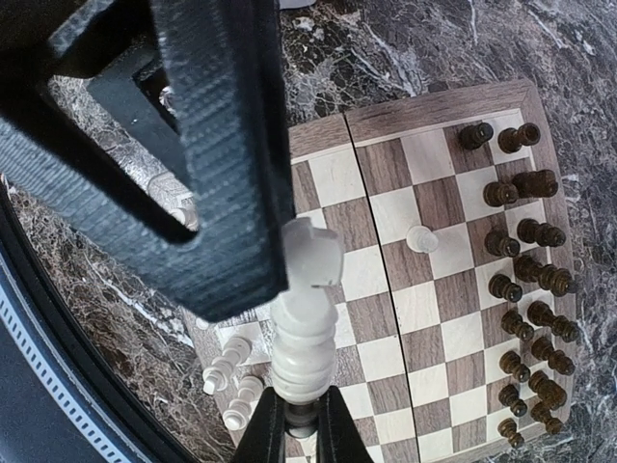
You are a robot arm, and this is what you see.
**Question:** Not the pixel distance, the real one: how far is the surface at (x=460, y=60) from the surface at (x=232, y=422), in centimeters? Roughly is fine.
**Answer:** ~29 cm

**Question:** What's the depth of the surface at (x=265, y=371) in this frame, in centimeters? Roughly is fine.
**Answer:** ~22 cm

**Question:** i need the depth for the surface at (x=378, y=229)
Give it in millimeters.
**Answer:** ~198 mm

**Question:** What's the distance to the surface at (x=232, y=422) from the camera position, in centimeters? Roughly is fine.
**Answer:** ~17 cm

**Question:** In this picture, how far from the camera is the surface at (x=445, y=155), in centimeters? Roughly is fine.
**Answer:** ~19 cm

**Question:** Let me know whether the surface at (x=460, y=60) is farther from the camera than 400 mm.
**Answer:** no

